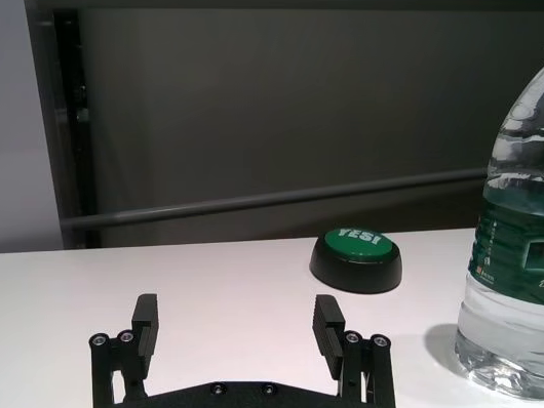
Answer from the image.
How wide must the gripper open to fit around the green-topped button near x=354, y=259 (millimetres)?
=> 79 millimetres
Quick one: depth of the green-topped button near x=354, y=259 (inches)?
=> 14.1 inches
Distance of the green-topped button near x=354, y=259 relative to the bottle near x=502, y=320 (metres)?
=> 0.122 metres
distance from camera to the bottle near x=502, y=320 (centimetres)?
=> 25.5 centimetres
